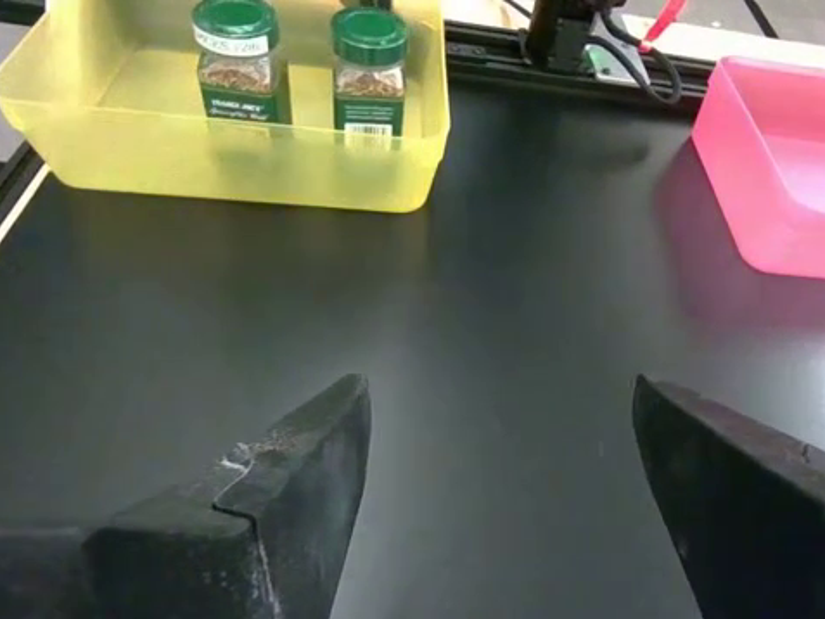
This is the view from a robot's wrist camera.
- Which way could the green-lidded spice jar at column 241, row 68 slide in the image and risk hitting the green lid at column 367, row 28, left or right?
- Right
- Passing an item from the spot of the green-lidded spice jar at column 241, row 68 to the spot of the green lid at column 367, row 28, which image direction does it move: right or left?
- Right
